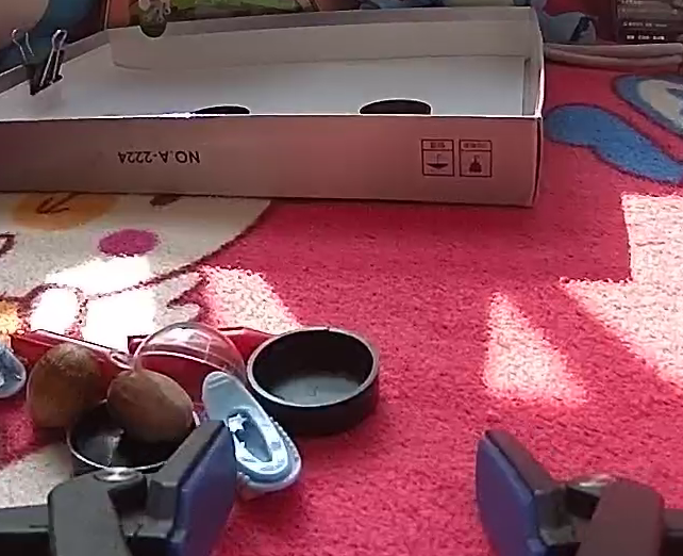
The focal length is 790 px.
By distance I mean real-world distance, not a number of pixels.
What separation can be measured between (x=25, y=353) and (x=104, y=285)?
0.052 m

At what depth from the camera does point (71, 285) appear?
266mm

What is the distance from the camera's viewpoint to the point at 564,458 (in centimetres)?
17.8

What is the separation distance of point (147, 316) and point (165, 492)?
0.151 m

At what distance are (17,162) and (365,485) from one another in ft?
0.800

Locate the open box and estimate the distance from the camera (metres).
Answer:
(235, 158), 0.313 metres

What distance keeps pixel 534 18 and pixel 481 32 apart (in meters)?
0.044

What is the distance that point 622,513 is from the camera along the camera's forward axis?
0.088 metres

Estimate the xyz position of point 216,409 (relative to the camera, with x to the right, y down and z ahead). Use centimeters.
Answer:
(-3.0, 3.2, 18.9)

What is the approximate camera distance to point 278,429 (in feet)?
0.599

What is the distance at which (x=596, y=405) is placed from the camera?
194mm

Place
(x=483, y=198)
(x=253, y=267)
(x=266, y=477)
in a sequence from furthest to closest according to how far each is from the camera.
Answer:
(x=483, y=198)
(x=253, y=267)
(x=266, y=477)

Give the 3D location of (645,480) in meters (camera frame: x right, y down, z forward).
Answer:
(0.069, 0.046, 0.167)

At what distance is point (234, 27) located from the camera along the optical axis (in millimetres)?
519

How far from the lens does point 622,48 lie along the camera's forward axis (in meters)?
0.453

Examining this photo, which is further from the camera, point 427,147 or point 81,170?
point 81,170

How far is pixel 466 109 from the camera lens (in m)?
0.399

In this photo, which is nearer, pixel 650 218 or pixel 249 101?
pixel 650 218
